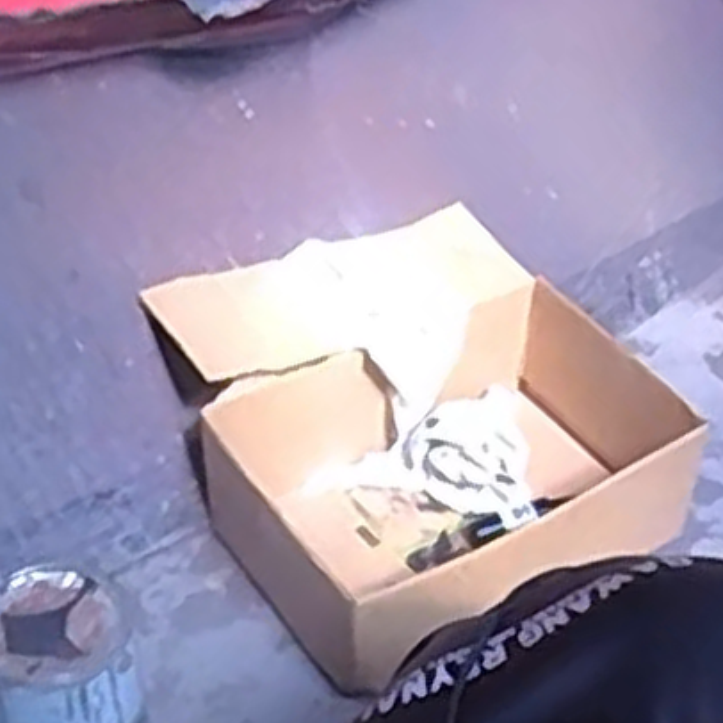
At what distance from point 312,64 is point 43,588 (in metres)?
0.746

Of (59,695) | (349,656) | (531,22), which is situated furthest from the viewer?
(531,22)

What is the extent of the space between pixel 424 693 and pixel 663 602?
0.524ft

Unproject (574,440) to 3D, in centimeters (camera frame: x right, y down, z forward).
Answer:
(29.2, 10.9, 171.3)

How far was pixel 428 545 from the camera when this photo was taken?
1589 mm

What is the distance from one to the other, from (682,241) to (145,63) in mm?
835

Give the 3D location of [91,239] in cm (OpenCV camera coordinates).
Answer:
(-30.2, -13.5, 146.9)

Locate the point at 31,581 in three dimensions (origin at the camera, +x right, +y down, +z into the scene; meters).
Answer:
(-0.329, 0.221, 1.270)

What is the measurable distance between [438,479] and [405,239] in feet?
1.028

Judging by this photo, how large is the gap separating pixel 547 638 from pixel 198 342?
808 mm

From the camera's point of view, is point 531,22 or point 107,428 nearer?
point 107,428

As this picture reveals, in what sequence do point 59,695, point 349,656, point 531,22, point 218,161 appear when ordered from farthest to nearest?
point 531,22, point 218,161, point 349,656, point 59,695

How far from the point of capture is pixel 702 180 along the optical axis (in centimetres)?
188.1

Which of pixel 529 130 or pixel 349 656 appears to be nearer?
pixel 349 656

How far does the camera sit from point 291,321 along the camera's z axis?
1556 millimetres

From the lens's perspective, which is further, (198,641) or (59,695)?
(198,641)

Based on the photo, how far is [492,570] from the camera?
4.462 ft

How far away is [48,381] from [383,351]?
1.297 feet

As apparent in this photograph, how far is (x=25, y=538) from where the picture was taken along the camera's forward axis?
1434 millimetres

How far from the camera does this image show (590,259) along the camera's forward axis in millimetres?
1823

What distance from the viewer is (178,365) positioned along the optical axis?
1.544m

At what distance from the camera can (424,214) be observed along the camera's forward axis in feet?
5.636

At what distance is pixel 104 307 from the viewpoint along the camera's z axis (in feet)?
4.876
